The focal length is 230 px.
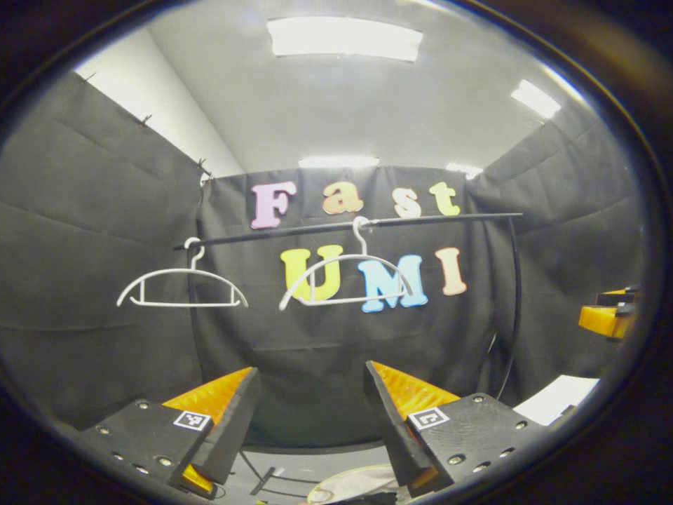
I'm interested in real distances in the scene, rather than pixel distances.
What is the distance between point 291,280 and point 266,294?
0.512 ft

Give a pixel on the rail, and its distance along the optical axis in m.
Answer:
[349, 226], 0.509 m

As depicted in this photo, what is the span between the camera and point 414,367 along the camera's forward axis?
3.101 feet

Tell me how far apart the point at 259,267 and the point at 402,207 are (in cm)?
88.9

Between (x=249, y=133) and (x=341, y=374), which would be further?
(x=249, y=133)

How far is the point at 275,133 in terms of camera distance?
7.509 ft

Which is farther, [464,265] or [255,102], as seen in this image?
[255,102]

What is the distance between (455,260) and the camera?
3.652ft

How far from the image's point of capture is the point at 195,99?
5.034 ft

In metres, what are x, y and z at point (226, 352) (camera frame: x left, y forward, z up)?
(0.555, 0.952, -0.592)

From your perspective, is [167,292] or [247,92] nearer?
[167,292]

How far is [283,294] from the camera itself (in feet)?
3.523

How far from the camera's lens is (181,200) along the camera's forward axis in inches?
41.84

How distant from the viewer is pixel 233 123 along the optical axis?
2.021 m

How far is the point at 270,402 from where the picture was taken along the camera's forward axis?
0.886 meters

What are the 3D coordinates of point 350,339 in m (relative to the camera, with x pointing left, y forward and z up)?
(-0.077, 0.990, -0.467)

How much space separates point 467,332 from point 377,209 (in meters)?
0.928

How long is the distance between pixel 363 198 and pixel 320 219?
0.301 m
